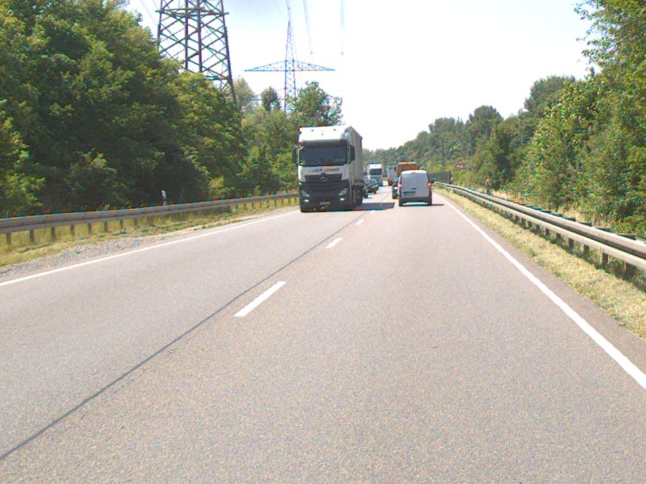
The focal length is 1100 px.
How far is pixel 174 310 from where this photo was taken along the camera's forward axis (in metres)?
13.0

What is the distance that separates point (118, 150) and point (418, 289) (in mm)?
39726

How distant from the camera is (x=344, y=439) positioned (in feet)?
21.4

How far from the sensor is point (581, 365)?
8909mm

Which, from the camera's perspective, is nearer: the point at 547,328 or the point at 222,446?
the point at 222,446

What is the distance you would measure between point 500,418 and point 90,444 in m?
2.49

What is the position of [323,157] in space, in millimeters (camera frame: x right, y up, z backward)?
(18, 4036, -55091)

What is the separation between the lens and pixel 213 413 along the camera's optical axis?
7266 millimetres

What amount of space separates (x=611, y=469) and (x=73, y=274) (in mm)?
13444

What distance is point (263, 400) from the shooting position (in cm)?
766

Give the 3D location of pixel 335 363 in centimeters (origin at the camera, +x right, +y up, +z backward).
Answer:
(11, -95, -920)

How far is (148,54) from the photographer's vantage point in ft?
214

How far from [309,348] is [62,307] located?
4.35 m

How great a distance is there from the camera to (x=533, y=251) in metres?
21.0

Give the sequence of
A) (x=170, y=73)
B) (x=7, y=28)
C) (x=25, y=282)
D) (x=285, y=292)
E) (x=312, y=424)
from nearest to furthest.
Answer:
(x=312, y=424) → (x=285, y=292) → (x=25, y=282) → (x=7, y=28) → (x=170, y=73)

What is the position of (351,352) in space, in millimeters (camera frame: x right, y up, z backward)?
(253, -924, -9687)

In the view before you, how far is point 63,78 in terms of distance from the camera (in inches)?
1901

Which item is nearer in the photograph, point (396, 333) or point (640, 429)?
point (640, 429)

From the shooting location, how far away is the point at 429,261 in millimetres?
19626

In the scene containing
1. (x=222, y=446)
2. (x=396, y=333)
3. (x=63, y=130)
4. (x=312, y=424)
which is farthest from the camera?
(x=63, y=130)

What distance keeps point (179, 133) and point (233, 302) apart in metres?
49.8

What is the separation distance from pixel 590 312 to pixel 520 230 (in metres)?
15.3

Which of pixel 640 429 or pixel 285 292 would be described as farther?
pixel 285 292
